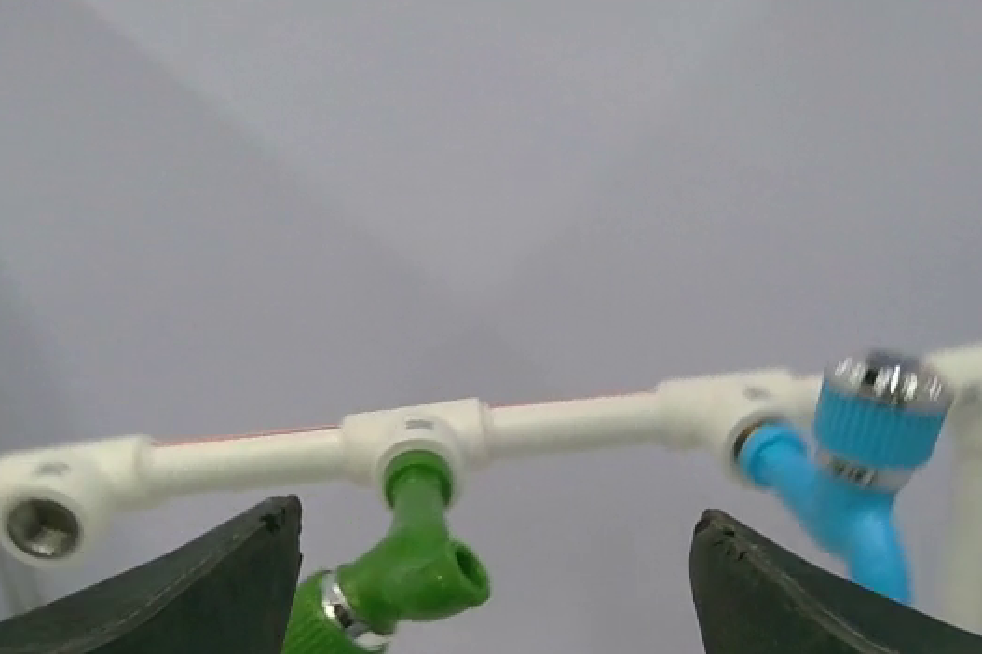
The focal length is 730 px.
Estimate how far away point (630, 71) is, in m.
0.532
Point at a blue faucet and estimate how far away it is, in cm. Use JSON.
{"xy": [884, 405], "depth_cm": 21.2}
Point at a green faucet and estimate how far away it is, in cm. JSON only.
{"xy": [420, 574], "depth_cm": 22.0}
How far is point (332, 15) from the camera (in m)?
0.582
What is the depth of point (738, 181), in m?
0.536
